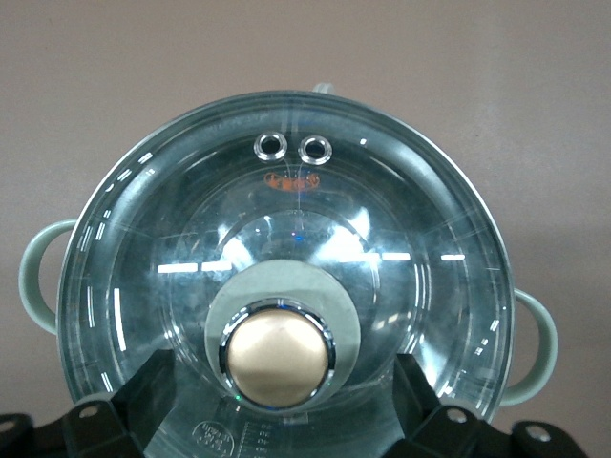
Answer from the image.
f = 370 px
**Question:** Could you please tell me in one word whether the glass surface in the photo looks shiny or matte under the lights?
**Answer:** Shiny

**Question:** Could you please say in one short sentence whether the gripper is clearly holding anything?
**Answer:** The gripper's black jaws are open and not clearly holding anything.

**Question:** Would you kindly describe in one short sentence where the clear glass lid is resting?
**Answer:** The clear glass lid is on top of a pot with two pale green handles.

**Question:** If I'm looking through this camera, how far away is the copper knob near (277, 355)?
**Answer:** 13.6 centimeters

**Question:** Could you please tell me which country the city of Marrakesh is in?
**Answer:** Morocco

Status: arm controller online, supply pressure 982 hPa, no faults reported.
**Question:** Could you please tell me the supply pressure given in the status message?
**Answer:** 982 hPa

